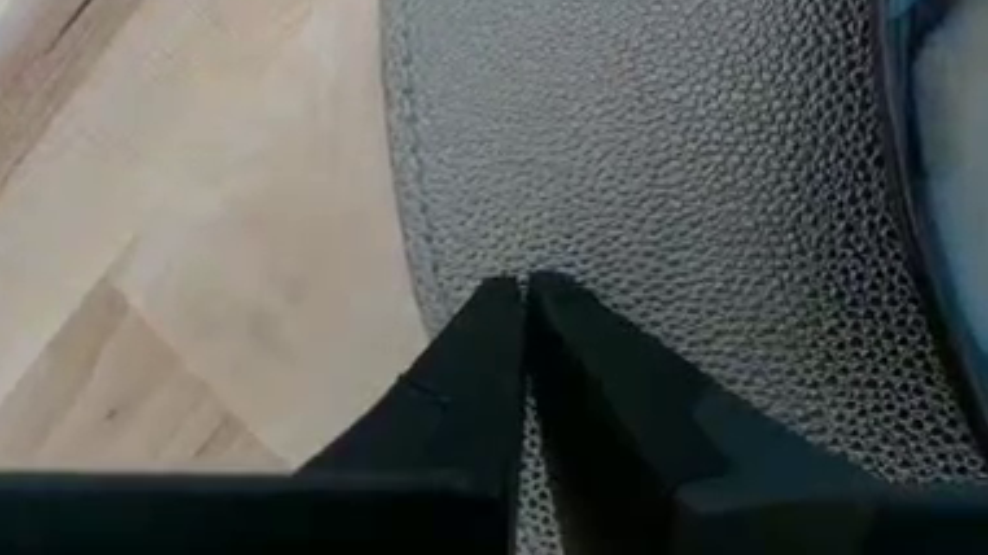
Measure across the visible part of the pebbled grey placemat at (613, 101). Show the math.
Physical size ≈ 6.2 cm
Opposite edges: (391, 124), (876, 74)
Apparent size = √((876 − 391)² + (124 − 74)²) = 488 px
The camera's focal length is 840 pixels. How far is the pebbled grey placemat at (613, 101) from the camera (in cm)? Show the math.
Distance = focal length × physical size ÷ apparent size = 840 × 6.2 ÷ 488 = 10.7 cm
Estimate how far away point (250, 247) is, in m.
0.124
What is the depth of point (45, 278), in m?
0.131
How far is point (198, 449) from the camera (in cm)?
12.3
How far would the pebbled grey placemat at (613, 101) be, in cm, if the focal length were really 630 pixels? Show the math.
Distance = focal length × physical size ÷ apparent size = 630 × 6.2 ÷ 488 = 8.0 cm
